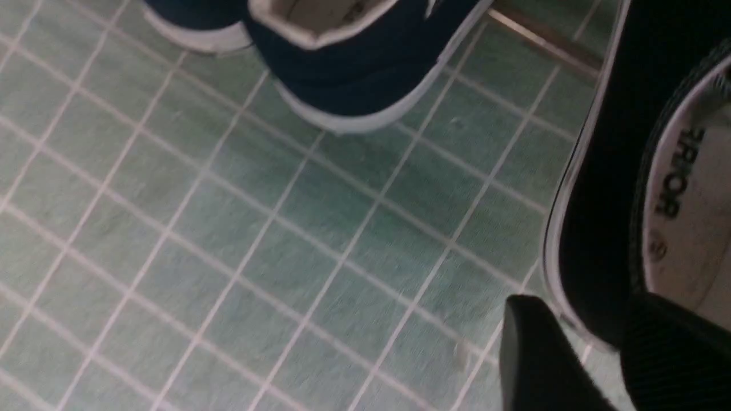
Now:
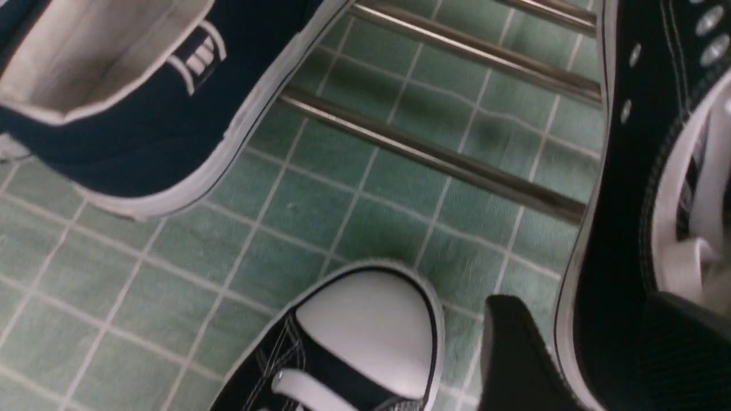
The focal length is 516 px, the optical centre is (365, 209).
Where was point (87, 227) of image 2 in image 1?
[257, 115]
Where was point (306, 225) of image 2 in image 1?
[469, 144]
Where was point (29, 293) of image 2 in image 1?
[203, 173]
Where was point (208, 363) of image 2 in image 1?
[361, 263]
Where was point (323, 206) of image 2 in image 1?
[489, 126]
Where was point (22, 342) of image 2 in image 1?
[196, 217]
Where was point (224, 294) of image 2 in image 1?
[380, 202]
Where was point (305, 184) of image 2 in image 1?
[473, 99]
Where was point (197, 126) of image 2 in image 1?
[422, 50]
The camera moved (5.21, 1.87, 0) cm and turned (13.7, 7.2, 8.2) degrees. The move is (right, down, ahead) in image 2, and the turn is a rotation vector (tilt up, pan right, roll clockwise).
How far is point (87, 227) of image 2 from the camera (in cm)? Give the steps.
Match in image 1: (257, 115)
Lens distortion: small
Without the rotation = (257, 115) rotated by (-13.7, -7.2, -8.2) degrees = (185, 260)
Disparity in x = 185 - 87 = 98 px
Pixels from centre = 185 - 365 = -180 px
Depth = (focal length · move right - pixels from centre · move ahead) / disparity = (516 · 5.21 - (-180) · 0) / 98 = (2688.36 - 0) / 98 = 2688.36 / 98 = 27.4 cm
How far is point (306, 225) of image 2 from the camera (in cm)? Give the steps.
Match in image 1: (469, 144)
Lens distortion: small
Without the rotation = (469, 144) rotated by (-13.7, -7.2, -8.2) degrees = (401, 258)
Disparity in x = 401 - 306 = 95 px
Pixels from centre = 401 - 365 = 36 px
Depth = (focal length · move right - pixels from centre · move ahead) / disparity = (516 · 5.21 - 36 · 0) / 95 = (2688.36 - 0) / 95 = 2688.36 / 95 = 28.3 cm
